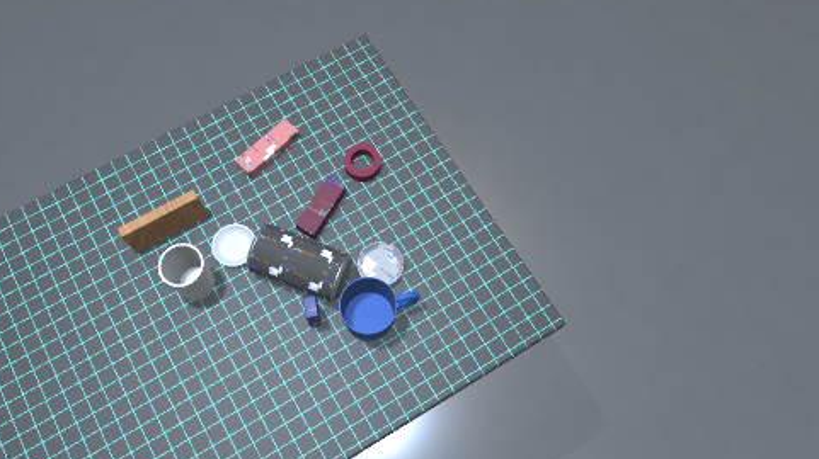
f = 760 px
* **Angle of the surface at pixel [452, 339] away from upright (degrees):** 90
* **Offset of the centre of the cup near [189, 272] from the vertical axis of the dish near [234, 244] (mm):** 69
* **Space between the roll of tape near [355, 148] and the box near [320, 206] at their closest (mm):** 21
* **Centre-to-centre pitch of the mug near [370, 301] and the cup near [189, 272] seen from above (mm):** 233
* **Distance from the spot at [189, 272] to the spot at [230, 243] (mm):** 65
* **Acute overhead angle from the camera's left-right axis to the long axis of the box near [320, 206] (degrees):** 60
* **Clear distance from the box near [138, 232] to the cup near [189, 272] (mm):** 51
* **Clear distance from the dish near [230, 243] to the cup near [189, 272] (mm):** 15
